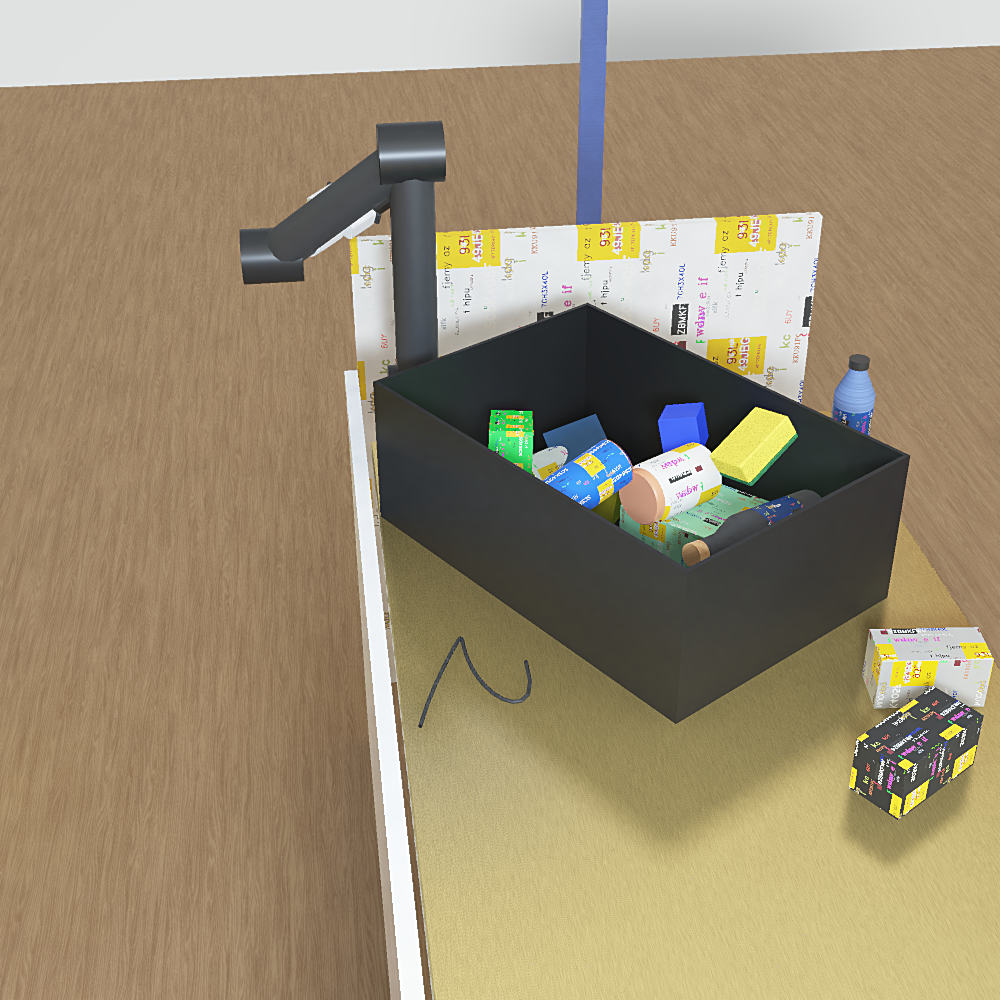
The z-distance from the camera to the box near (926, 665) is 1.78 m.
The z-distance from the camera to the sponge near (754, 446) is 1.95 m.
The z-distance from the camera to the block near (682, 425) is 2.04 m.
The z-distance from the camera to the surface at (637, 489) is 1.97 m.
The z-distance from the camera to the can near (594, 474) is 1.91 m.
